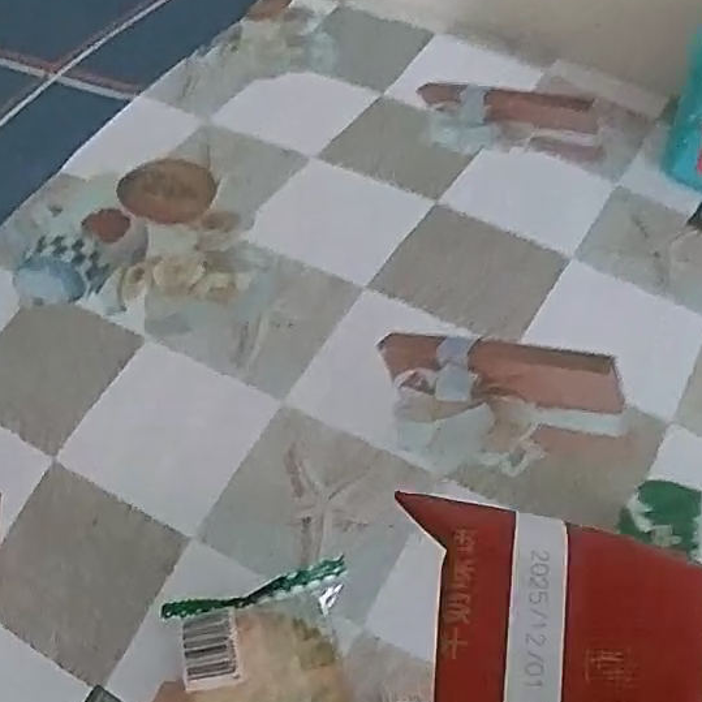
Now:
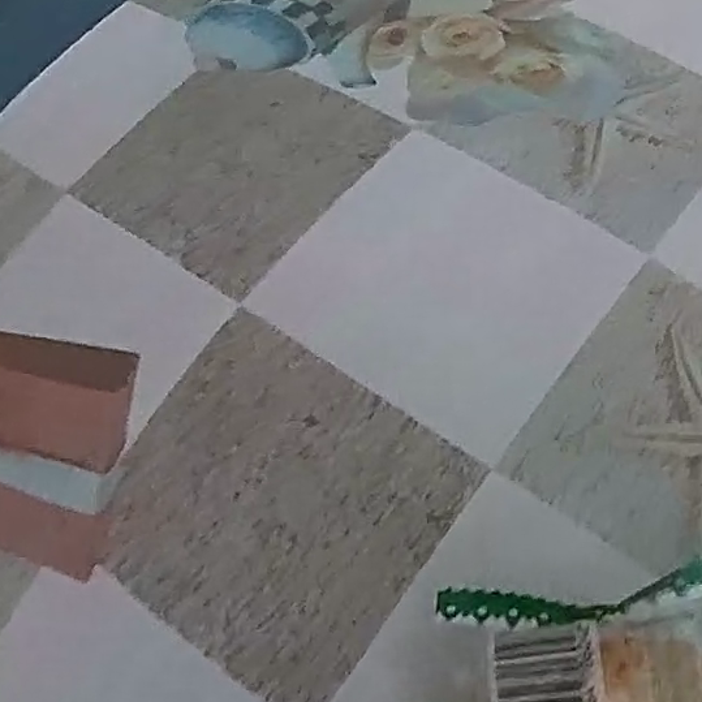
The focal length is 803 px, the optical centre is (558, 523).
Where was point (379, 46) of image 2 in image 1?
[129, 282]
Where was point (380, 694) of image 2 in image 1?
[138, 667]
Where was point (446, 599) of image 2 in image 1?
[166, 608]
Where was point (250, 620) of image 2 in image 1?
[68, 635]
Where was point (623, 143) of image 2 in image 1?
[271, 331]
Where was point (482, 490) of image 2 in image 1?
[187, 550]
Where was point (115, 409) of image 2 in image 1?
out of view
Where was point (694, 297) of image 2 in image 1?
[310, 422]
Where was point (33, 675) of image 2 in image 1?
out of view
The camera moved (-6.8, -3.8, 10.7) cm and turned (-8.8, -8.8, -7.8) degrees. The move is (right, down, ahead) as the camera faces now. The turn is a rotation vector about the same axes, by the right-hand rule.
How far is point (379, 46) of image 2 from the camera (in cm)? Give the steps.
Match in image 1: (129, 282)
Lens distortion: too large to triangulate
Depth ~ 18.1 cm
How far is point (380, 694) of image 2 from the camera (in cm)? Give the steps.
Match in image 1: (138, 667)
Lens distortion: too large to triangulate
Depth ~ 14.1 cm
